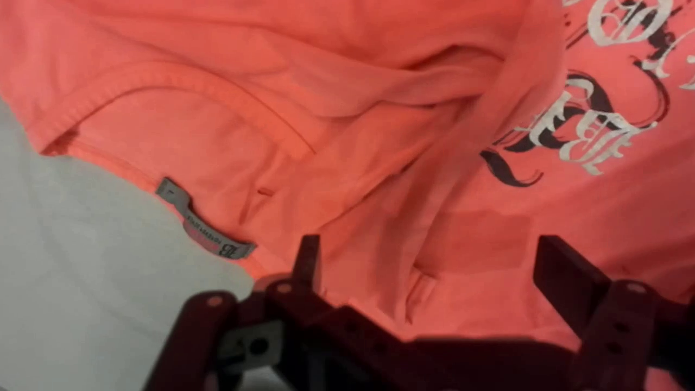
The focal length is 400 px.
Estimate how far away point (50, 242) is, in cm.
27.3
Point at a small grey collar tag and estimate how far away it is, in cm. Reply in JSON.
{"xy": [225, 247], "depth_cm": 22.3}
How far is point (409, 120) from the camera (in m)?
0.174
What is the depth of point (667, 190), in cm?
17.3
